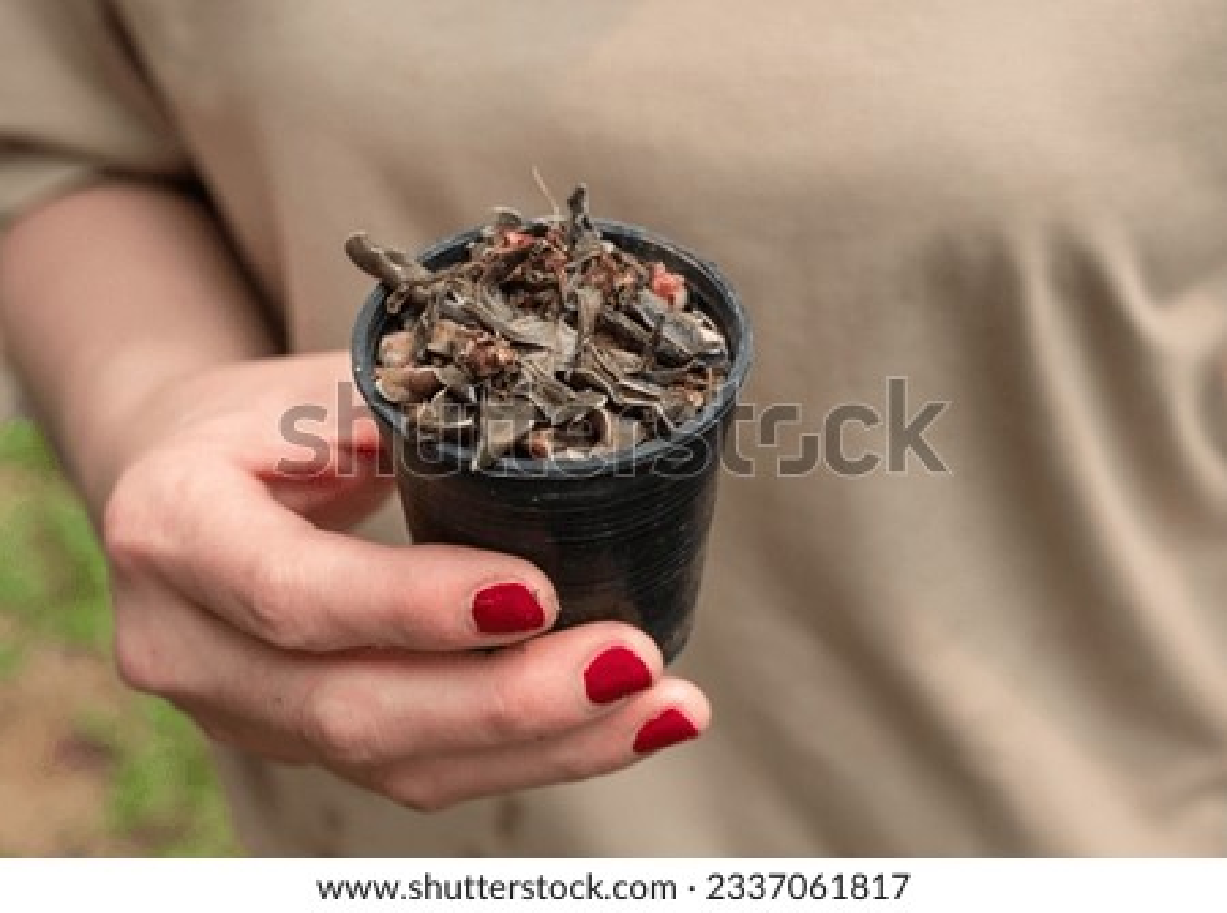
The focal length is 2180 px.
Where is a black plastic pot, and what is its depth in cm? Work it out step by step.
Location: (582, 500)
Edge pixels: (358, 385), (707, 527)
Apparent span = √((707 − 358)² + (527 − 385)²) = 377 px
Actual span ≈ 6.7 cm
Distance from the camera = focal length × actual span ÷ apparent span = 2180 × 6.7 ÷ 377 = 38.7 cm
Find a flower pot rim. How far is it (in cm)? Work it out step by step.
Location: (568, 467)
Edge pixels: (358, 388), (751, 344)
Apparent span = √((751 − 358)² + (388 − 344)²) = 395 px
Actual span ≈ 7.0 cm
Distance from the camera = focal length × actual span ÷ apparent span = 2180 × 7.0 ÷ 395 = 38.6 cm
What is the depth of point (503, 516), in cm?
38.2
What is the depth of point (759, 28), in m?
0.417
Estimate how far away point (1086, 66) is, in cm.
41.3
